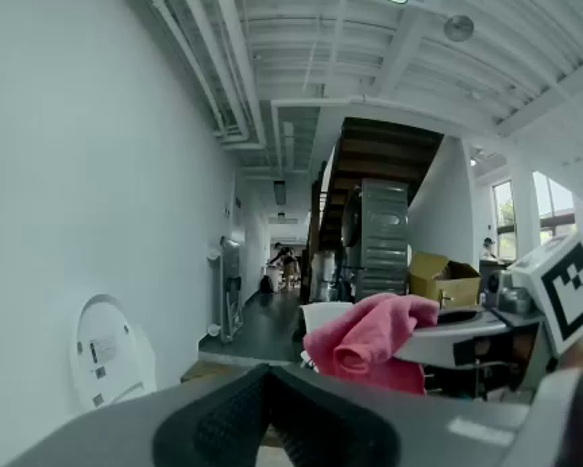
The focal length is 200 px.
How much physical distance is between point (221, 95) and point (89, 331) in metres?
2.247

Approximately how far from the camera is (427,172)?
2.603 metres

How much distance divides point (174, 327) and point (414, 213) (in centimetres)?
334.7

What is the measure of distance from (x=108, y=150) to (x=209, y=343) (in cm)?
190.7

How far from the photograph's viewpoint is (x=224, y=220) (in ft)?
8.181

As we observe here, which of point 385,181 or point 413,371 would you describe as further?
point 385,181

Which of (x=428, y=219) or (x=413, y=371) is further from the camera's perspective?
(x=428, y=219)

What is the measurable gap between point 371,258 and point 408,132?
61.45 inches

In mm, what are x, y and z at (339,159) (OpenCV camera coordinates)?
(620, -947, 2616)

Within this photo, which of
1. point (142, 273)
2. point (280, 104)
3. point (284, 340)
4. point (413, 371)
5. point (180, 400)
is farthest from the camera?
point (284, 340)

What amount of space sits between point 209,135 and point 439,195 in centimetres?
279.6

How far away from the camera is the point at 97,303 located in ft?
1.936

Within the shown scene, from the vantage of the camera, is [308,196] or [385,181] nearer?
[385,181]

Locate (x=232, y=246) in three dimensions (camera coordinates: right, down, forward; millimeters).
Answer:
(-659, 137, 2237)

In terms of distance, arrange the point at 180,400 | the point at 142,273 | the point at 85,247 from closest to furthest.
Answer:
the point at 180,400 < the point at 85,247 < the point at 142,273

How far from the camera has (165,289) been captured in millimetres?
1173

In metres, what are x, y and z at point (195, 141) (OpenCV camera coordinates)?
(-0.818, -0.842, 1.635)

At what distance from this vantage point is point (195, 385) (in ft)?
0.224

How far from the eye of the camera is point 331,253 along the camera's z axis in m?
2.756

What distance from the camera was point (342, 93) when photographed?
1884 mm

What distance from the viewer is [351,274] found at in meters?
1.956

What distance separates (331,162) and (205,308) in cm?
250.2

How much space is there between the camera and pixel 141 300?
0.916m
